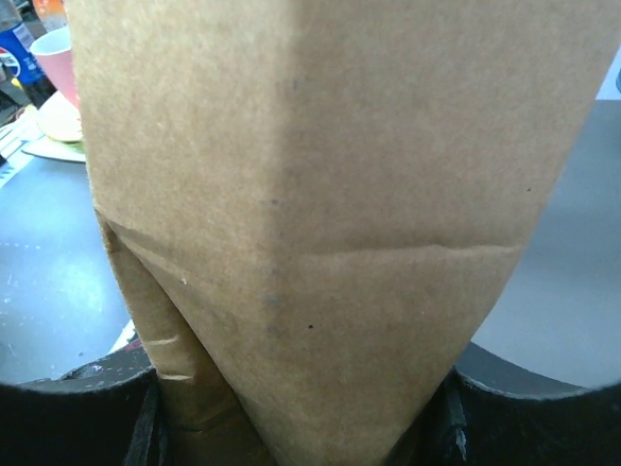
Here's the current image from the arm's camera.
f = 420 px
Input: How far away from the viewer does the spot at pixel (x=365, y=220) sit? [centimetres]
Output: 5.7 cm.
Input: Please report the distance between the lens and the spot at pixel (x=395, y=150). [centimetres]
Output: 5.4 cm.
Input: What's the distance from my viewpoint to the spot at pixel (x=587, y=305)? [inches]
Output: 13.3 in.
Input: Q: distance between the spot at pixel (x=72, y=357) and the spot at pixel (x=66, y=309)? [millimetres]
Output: 62 mm.
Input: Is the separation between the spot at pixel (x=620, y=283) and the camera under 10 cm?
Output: Nope.
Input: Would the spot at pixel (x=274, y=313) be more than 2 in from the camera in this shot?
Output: Yep.
